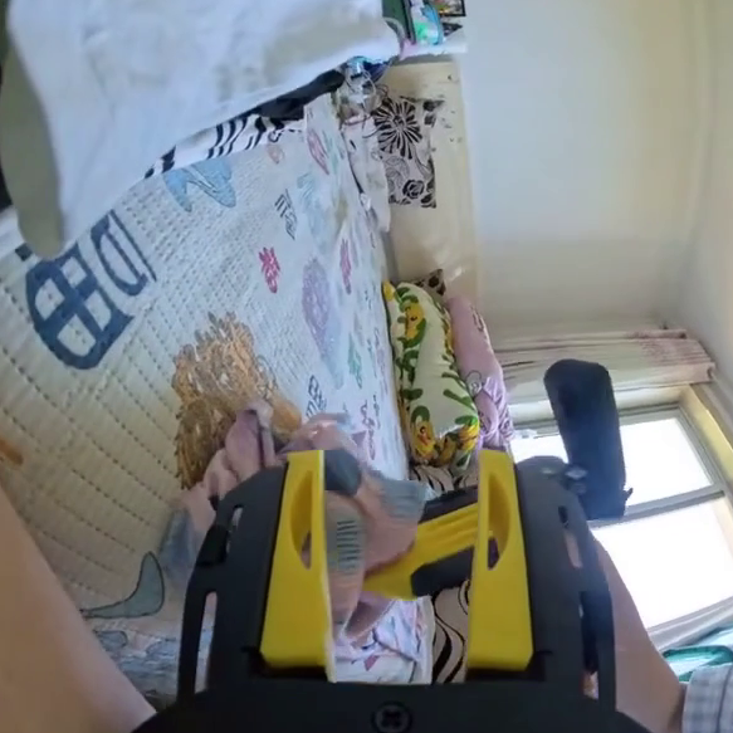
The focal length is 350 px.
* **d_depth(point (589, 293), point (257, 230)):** 2.04m
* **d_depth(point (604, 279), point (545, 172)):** 0.35m
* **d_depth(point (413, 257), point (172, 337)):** 2.05m
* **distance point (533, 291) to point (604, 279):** 0.59m
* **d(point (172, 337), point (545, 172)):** 2.49m
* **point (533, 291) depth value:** 2.42m
